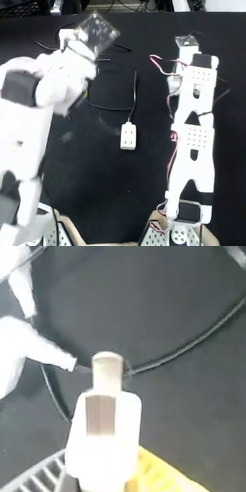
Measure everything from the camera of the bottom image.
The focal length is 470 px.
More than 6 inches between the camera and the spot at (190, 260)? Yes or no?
yes

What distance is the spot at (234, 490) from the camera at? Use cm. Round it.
~30 centimeters

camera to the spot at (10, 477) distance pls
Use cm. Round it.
~34 centimeters

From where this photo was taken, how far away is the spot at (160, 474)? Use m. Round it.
~0.11 meters

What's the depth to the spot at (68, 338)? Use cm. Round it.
~34 centimeters

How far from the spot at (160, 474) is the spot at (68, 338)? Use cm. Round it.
~23 centimeters

